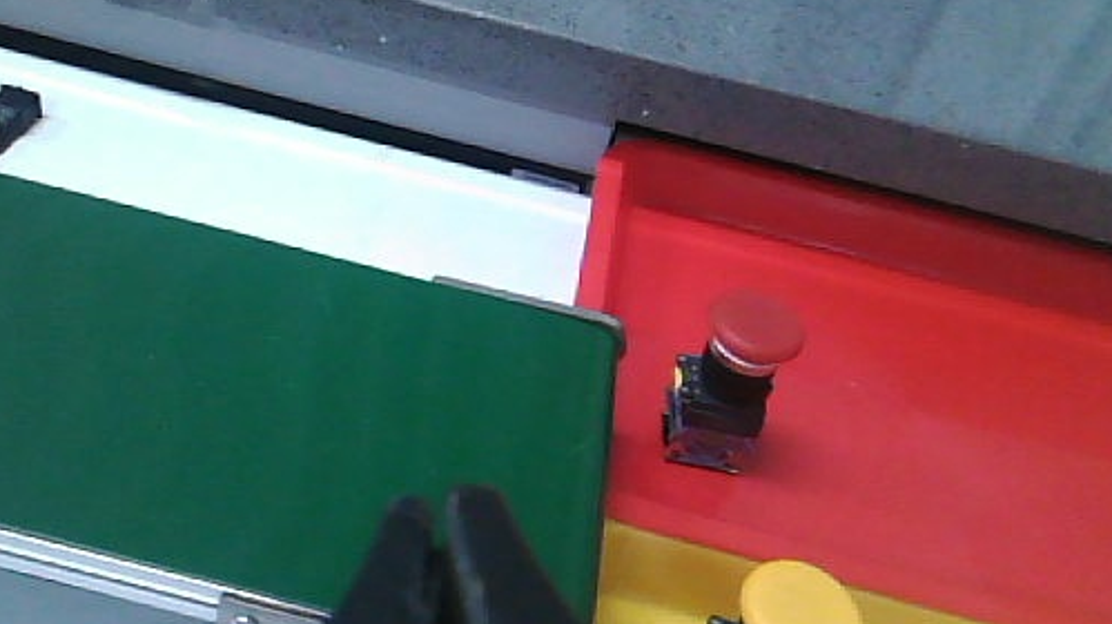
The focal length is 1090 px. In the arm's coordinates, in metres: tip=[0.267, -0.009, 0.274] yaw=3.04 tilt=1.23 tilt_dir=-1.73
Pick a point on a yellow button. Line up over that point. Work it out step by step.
Yellow button: at (801, 616)
Going straight down, the gripper lands: below the picture
Error right in the picture ≈ 0.132 m
Error up in the picture ≈ 0.122 m
Picture right, in the arm's axes = (cos(yaw), sin(yaw)) = (cos(3.04), sin(3.04)) = (-0.995, 0.101)
Picture up, in the arm's axes = (-sin(yaw), cos(yaw)) = (-0.101, -0.995)
Move = error right * picture right + error up * picture up = 0.132 * (-0.995, 0.101) + 0.122 * (-0.101, -0.995) = (-0.144, -0.108) m
Target = tip + move = (0.267, -0.009) + (-0.144, -0.108) = (0.123, -0.117) m
Distance to move = sqrt((-0.144)^2 + (-0.108)^2) = 0.180 m
Lined up before moving (within 0.02 m)? 0.180 >= 0.02, so no
